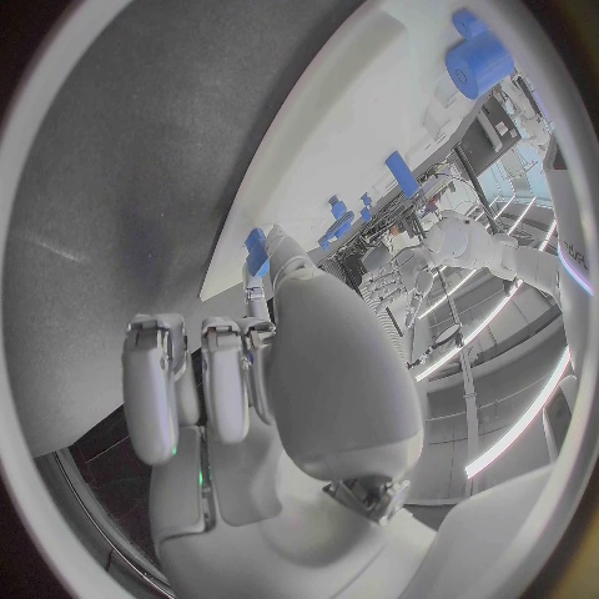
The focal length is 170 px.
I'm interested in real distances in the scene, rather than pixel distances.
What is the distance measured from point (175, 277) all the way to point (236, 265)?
0.064 meters

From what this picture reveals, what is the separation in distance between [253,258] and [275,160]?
65 millimetres

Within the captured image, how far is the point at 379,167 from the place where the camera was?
135 millimetres

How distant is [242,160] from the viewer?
73 millimetres

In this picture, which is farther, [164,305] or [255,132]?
[164,305]

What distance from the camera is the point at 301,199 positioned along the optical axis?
10.5cm

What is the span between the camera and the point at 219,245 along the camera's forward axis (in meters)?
0.116

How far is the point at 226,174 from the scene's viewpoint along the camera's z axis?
0.074 meters

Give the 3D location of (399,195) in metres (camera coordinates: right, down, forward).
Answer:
(0.429, -0.339, 0.551)

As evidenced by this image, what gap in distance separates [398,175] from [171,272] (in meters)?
0.204

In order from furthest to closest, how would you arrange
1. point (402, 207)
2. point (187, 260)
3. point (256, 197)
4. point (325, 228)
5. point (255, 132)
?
point (402, 207) → point (325, 228) → point (187, 260) → point (256, 197) → point (255, 132)

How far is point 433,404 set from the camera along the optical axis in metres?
2.347

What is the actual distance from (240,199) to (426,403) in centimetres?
380.3

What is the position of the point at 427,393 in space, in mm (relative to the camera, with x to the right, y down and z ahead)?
(2651, 1496, 2518)

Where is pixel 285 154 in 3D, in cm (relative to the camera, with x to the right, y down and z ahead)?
(-0.4, -5.5, 6.7)

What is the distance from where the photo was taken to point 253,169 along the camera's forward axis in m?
0.077

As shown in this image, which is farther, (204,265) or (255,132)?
(204,265)

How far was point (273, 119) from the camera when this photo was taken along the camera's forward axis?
6.3cm

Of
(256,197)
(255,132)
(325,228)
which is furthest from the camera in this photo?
(325,228)

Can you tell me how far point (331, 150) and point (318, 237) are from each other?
0.719 ft

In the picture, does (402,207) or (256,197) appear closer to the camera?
(256,197)

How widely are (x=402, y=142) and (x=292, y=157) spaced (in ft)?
0.406

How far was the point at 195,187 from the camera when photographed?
67mm
